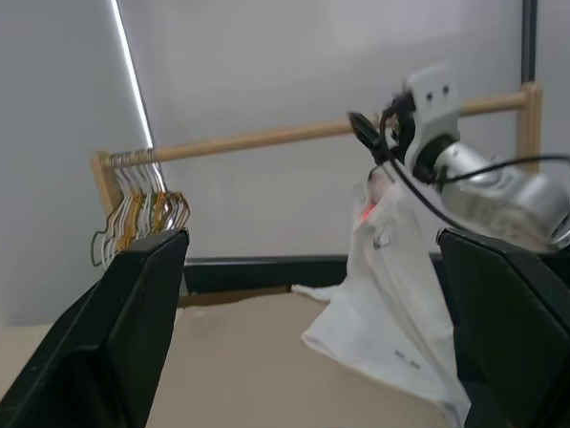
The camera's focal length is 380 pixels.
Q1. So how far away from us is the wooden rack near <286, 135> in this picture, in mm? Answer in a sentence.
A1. The depth is 692 mm.

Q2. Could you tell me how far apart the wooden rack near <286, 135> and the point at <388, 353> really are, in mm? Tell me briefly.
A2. 403 mm

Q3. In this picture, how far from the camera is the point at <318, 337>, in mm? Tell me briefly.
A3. Approximately 632 mm.

